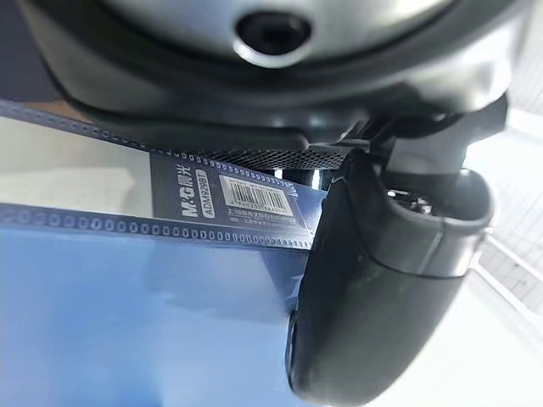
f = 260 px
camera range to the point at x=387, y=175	2.5 in.
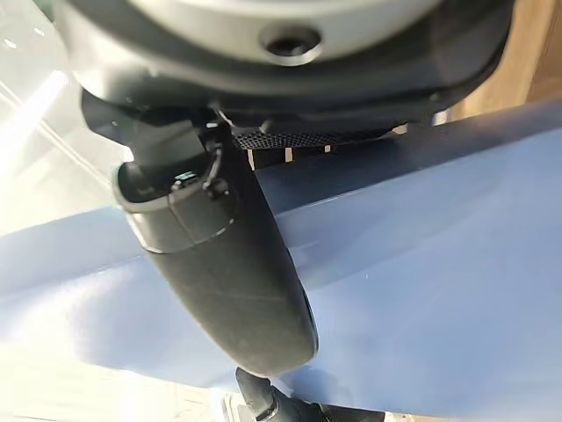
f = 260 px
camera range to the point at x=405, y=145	4.1 in.
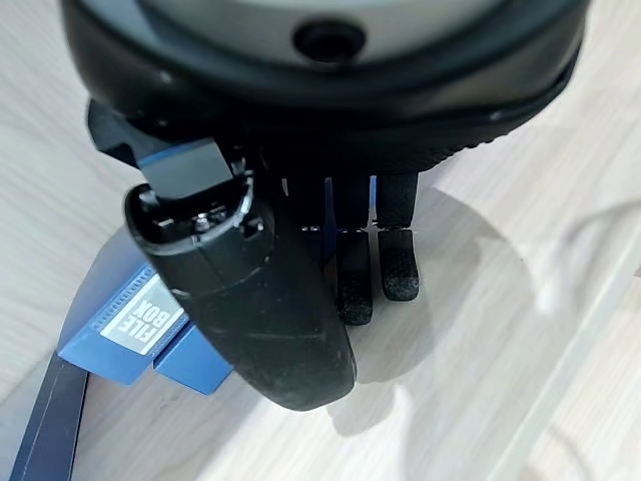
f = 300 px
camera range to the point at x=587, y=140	4.7 in.
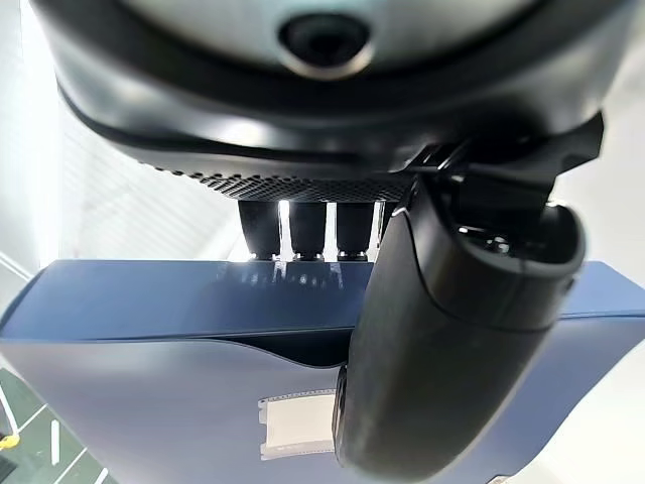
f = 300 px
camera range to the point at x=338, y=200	3.5 in.
